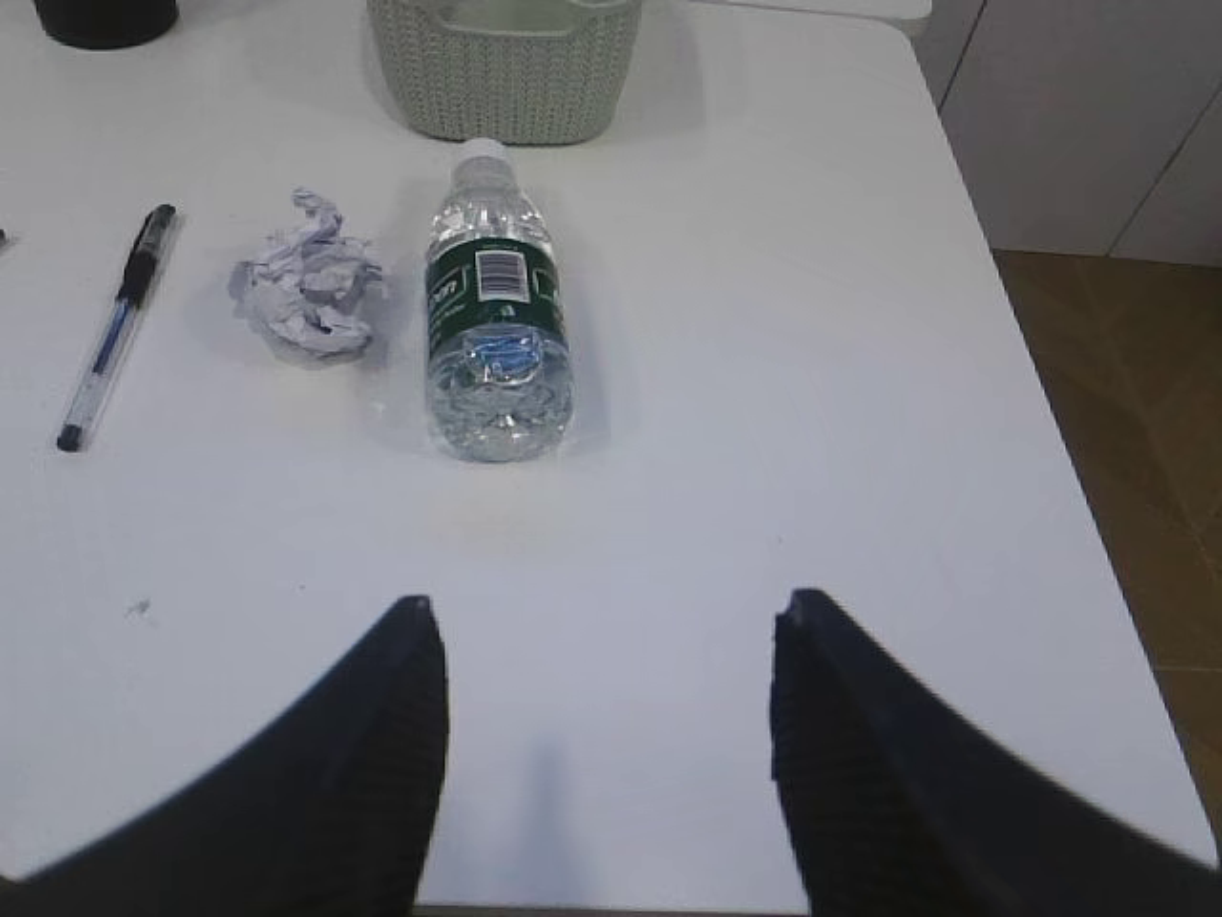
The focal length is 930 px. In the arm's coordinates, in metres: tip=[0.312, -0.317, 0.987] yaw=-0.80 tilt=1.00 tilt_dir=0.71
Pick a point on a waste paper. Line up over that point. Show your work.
Waste paper: pixel (306, 297)
Going straight down, the gripper lands at: (527, 872)
Error right in the image ≈ -0.104 m
Error up in the image ≈ 0.225 m
Image right, in the arm's axes = (cos(yaw), sin(yaw)) = (cos(-0.80), sin(-0.80)) = (0.697, -0.717)
Image up, in the arm's axes = (-sin(yaw), cos(yaw)) = (0.717, 0.697)
Move = error right * image right + error up * image up = -0.104 * (0.697, -0.717) + 0.225 * (0.717, 0.697) = (0.089, 0.231) m
New position = tip + move = (0.312, -0.317) + (0.089, 0.231) = (0.401, -0.086) m
Distance to move = sqrt(0.089^2 + 0.231^2) = 0.248 m
Lined up to begin with (within 0.02 m)? 0.248 >= 0.02, so no
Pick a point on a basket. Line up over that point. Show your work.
Basket: pixel (506, 67)
Going straight down, the gripper lands at: (527, 872)
Error right in the image ≈ -0.025 m
Error up in the image ≈ 0.388 m
Image right, in the arm's axes = (cos(yaw), sin(yaw)) = (cos(-0.80), sin(-0.80)) = (0.697, -0.717)
Image up, in the arm's axes = (-sin(yaw), cos(yaw)) = (0.717, 0.697)
Move = error right * image right + error up * image up = -0.025 * (0.697, -0.717) + 0.388 * (0.717, 0.697) = (0.261, 0.288) m
New position = tip + move = (0.312, -0.317) + (0.261, 0.288) = (0.573, -0.029) m
Distance to move = sqrt(0.261^2 + 0.288^2) = 0.389 m
Lined up to begin with (within 0.02 m)? 0.389 >= 0.02, so no
